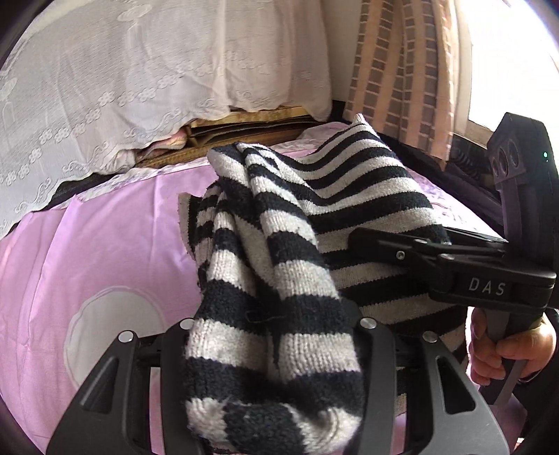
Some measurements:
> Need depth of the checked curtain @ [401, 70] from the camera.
17 in.
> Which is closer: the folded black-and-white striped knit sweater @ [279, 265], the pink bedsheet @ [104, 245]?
The folded black-and-white striped knit sweater.
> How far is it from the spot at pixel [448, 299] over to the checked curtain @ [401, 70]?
28 in.
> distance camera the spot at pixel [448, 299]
3 in.
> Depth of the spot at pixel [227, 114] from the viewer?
21 in.
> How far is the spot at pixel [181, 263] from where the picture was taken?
10 in.
